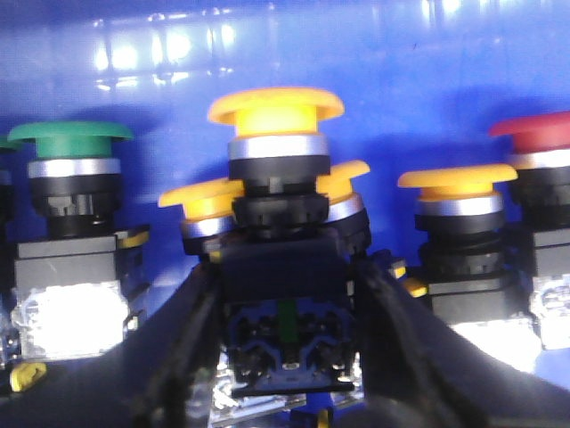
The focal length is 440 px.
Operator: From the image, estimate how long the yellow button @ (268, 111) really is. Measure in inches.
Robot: 1.5 in
